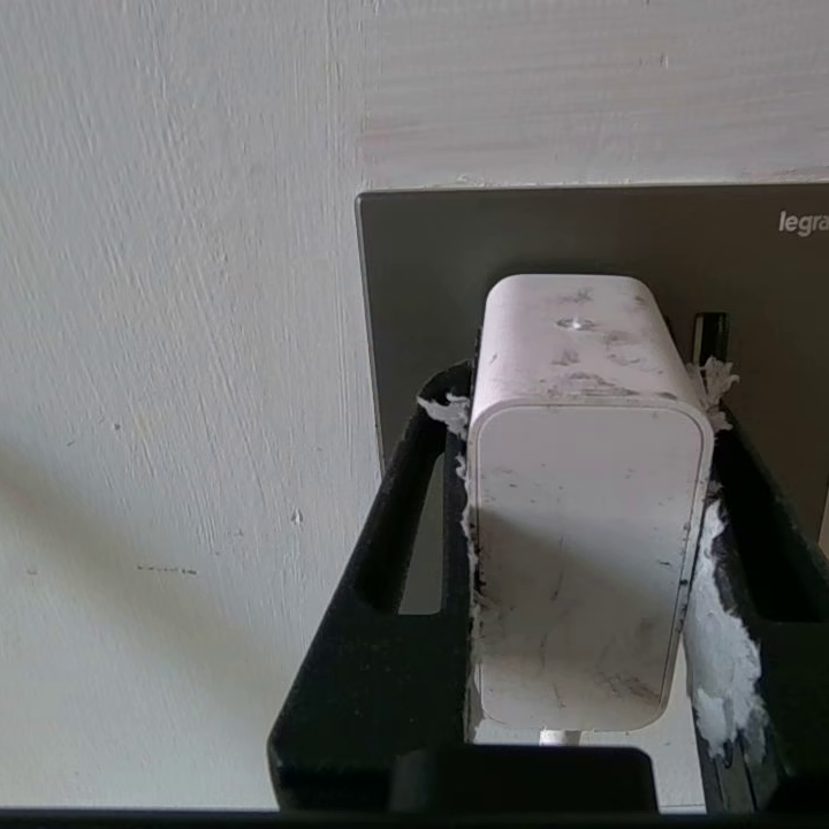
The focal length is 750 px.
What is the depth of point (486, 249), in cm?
14.0
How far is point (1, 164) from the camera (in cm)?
14.5
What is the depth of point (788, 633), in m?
0.081
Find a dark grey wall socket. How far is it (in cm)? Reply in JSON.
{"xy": [750, 251], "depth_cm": 13.8}
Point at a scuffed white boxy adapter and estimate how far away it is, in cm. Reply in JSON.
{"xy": [591, 427], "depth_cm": 9.6}
